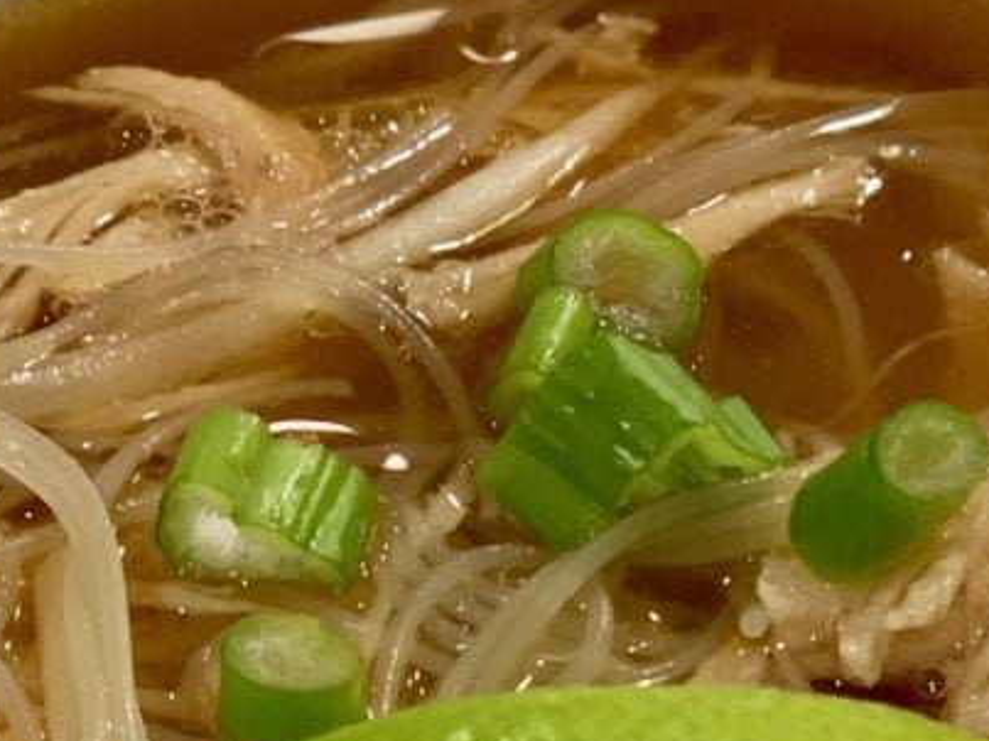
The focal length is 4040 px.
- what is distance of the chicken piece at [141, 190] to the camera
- approximately 9.1 inches
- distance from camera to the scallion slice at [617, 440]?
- approximately 8.4 inches
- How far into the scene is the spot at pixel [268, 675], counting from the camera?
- approximately 7.9 inches
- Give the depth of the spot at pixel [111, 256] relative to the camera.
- approximately 8.9 inches
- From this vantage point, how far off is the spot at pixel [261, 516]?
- approximately 8.4 inches
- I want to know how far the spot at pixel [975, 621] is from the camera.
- approximately 8.3 inches
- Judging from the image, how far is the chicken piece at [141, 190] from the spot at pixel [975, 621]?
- approximately 2.2 inches
